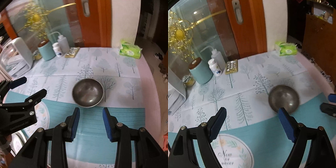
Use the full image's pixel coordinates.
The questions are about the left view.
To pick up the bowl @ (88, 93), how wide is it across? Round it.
11 centimeters
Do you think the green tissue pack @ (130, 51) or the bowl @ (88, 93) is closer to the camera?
The bowl
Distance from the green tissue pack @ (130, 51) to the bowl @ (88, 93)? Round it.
34 centimeters
